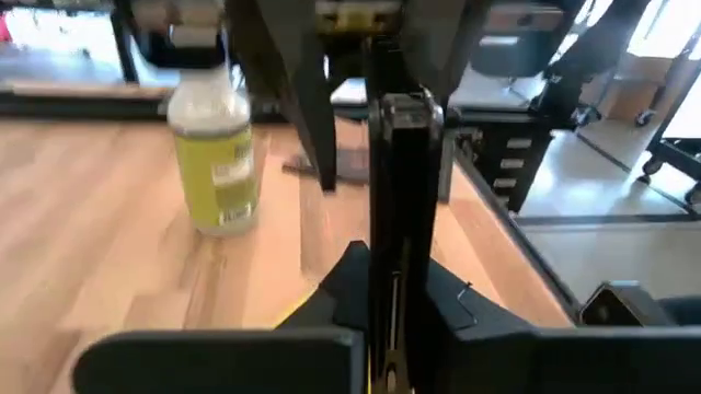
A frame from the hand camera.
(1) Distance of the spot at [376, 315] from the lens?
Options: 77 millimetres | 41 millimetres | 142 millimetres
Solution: 77 millimetres
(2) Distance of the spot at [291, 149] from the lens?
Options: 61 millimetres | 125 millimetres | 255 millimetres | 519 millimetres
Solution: 519 millimetres
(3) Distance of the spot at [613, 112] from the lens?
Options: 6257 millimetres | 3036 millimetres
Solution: 3036 millimetres
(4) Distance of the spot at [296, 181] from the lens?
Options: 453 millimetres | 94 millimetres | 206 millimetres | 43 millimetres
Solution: 453 millimetres
